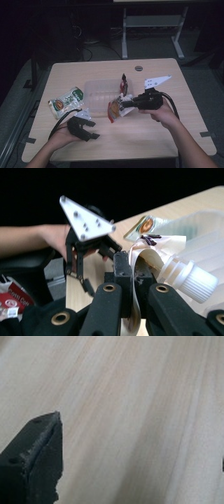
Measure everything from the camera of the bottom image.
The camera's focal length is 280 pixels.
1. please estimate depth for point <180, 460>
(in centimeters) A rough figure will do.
~14 cm
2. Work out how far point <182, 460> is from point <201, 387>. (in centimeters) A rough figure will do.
~4 cm
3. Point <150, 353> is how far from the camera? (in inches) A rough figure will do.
~6 in
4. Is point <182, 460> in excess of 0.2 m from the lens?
no
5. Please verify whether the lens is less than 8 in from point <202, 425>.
yes
